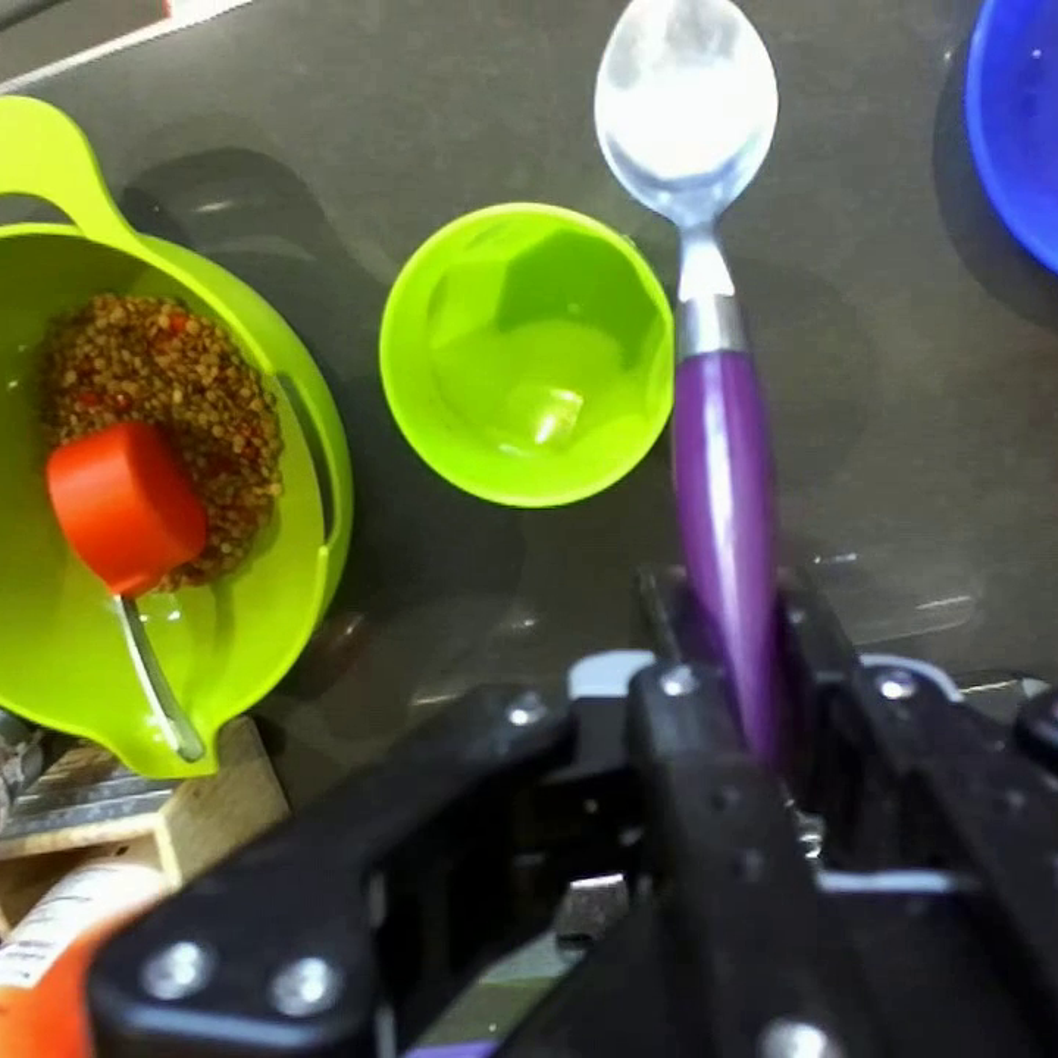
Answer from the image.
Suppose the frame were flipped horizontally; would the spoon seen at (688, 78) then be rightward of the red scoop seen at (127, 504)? no
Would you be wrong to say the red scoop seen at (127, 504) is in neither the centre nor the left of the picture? yes
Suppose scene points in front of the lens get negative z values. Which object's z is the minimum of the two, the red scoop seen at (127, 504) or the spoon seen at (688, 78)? the red scoop
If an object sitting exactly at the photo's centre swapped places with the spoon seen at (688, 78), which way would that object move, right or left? right
